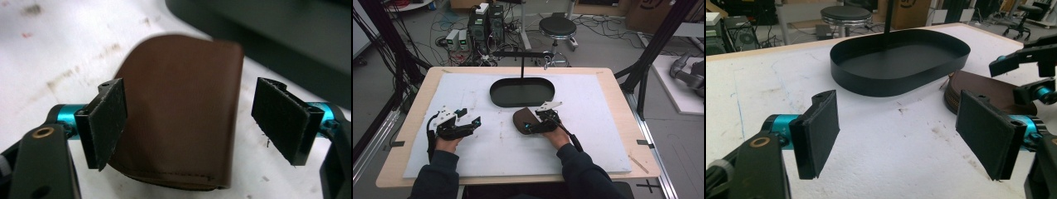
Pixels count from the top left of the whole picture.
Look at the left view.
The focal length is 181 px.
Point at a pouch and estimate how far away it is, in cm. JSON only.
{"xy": [182, 103], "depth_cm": 10.8}
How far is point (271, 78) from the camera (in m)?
0.151
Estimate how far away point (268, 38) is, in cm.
13.9
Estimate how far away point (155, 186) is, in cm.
11.0
